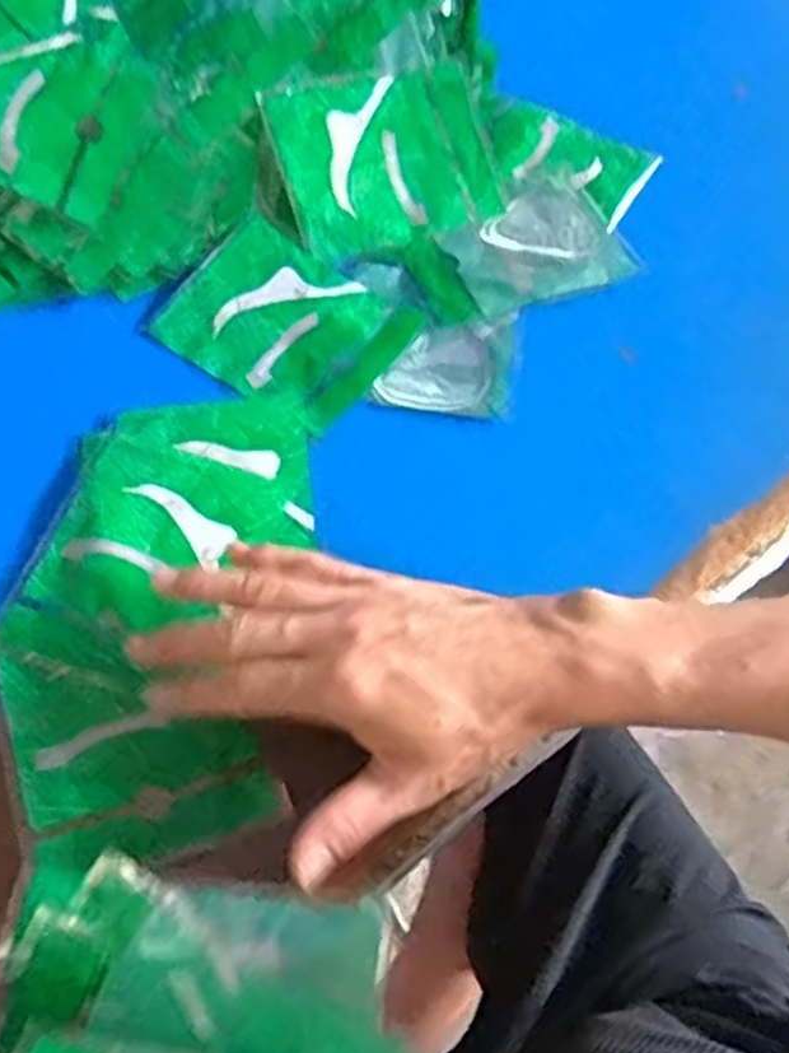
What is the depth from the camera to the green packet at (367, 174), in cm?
57.4
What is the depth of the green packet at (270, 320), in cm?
53.5
